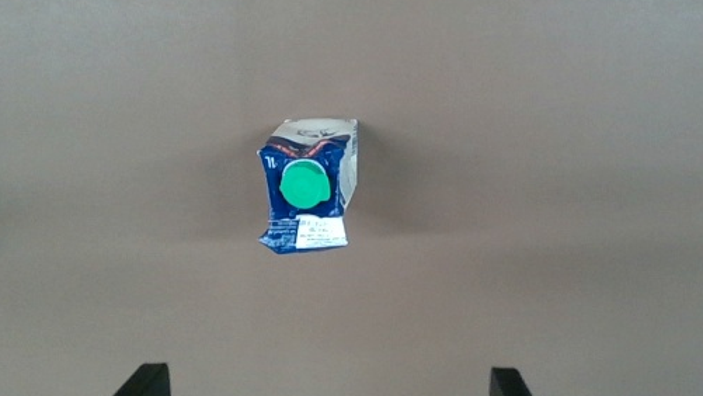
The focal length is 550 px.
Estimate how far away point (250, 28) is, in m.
0.537
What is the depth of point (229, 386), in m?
0.625
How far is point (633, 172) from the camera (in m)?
0.571
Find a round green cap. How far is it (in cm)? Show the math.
Pixel: (303, 181)
Endpoints: (293, 161), (315, 205)
Span in pixels = sqrt((315 - 293)^2 + (205 - 161)^2) = 49 px
Actual span: about 3.4 cm
Depth = focal length * actual span / span in pixels = 550 * 3.4 / 49 = 38.2 cm
